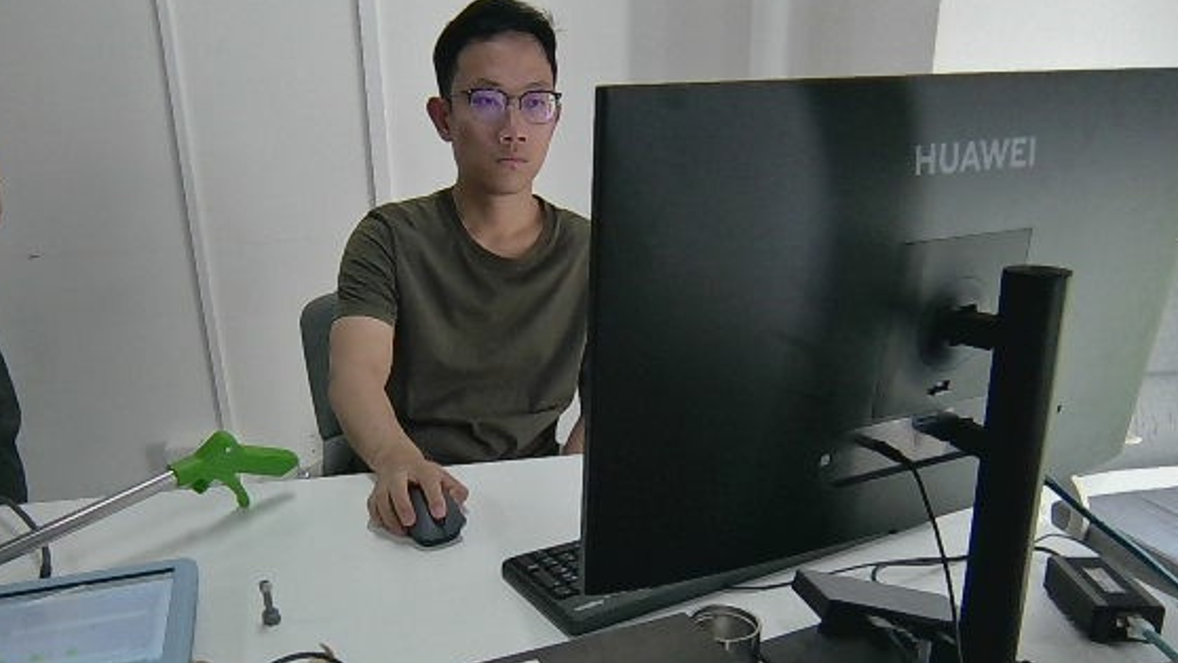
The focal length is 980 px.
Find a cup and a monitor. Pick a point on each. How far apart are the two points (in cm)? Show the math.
Cup: at (731, 628), depth ≈ 77.8 cm
Monitor: at (801, 237), depth ≈ 58.6 cm
Offset across the image ≈ 26.4 cm
Depth offset = 77.8 − 58.6 = 19.2 cm
Distance = √(offset across the image² + depth offset²) = √(26.4² + 19.2²) = 32.6 cm
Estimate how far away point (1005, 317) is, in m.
0.604
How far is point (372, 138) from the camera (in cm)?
221.1
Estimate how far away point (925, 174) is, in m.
0.607
